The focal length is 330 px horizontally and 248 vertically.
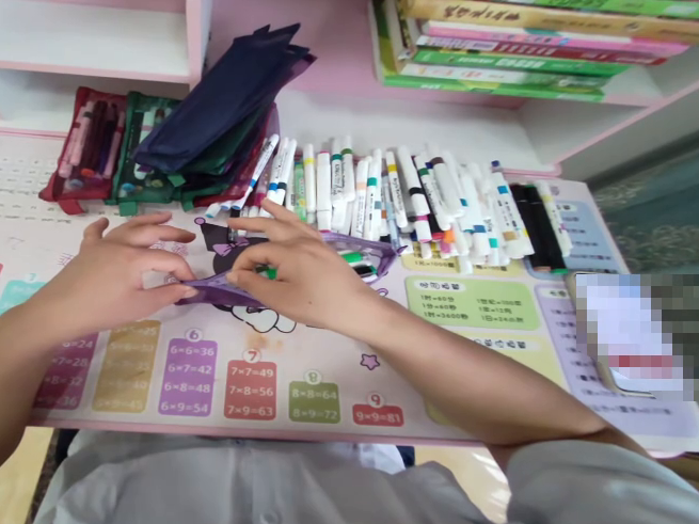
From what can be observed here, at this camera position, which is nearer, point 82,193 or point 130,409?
point 130,409

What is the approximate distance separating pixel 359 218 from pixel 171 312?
243 mm

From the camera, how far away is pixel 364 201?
0.40 m

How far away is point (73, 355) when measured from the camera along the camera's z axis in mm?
242

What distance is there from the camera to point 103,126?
317 millimetres

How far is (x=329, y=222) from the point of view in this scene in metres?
0.38

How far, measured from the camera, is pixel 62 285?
16.1cm

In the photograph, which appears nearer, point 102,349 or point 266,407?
point 102,349

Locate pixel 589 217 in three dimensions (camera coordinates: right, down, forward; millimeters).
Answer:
(287, -78, 568)

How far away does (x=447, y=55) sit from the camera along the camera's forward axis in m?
0.33

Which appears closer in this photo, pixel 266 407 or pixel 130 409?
pixel 130 409

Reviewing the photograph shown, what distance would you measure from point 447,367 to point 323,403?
0.13 m

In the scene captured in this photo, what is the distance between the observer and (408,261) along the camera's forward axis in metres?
0.43

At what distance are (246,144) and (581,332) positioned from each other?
1.602ft

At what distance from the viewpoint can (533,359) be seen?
0.44 metres

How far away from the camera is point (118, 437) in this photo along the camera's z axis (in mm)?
285

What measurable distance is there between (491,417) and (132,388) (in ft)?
0.93

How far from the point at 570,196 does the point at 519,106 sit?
0.704 feet

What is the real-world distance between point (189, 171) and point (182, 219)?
82 mm

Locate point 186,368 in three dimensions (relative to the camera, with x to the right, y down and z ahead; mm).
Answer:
(-145, 134, 282)

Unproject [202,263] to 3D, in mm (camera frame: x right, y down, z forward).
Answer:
(-149, 3, 326)
